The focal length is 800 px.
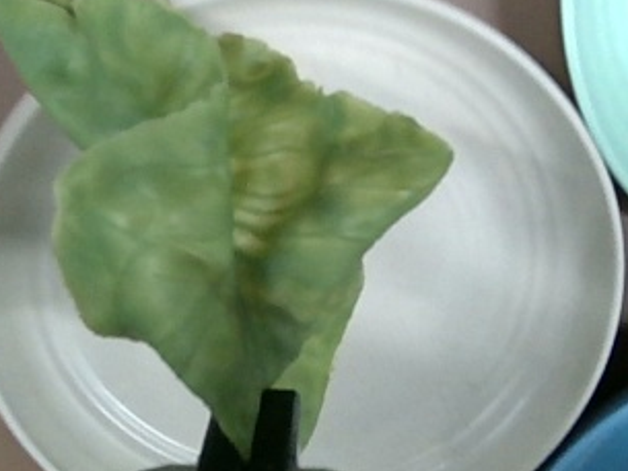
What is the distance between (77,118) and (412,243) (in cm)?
13.4

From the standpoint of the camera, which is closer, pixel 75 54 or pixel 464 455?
pixel 75 54

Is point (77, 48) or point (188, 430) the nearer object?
point (77, 48)

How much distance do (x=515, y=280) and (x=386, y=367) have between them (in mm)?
52

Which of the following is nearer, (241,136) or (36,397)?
(241,136)

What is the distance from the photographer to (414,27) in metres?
0.22

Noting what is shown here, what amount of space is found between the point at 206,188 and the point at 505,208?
13.0 centimetres

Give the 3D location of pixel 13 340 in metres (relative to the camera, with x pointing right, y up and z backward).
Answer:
(-0.094, -0.032, -0.252)

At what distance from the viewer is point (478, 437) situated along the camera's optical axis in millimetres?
277

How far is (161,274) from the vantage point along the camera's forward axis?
14.5cm

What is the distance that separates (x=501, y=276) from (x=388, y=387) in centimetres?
5.4

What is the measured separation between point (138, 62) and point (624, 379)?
0.722 feet

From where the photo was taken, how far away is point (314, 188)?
154 mm

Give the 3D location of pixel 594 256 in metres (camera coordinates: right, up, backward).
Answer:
(0.085, -0.006, -0.246)

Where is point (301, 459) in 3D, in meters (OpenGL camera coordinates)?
(-0.004, -0.077, -0.284)

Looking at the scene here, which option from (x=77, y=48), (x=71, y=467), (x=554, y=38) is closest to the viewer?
(x=77, y=48)

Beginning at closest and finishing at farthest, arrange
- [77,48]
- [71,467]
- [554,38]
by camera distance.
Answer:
1. [77,48]
2. [554,38]
3. [71,467]

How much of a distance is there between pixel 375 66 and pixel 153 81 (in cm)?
9.6

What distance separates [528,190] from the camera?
243 mm

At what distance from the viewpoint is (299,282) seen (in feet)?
0.51

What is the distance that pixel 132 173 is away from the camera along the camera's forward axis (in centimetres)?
14.1

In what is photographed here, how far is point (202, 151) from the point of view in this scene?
14.3cm

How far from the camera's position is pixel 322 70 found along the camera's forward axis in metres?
0.23
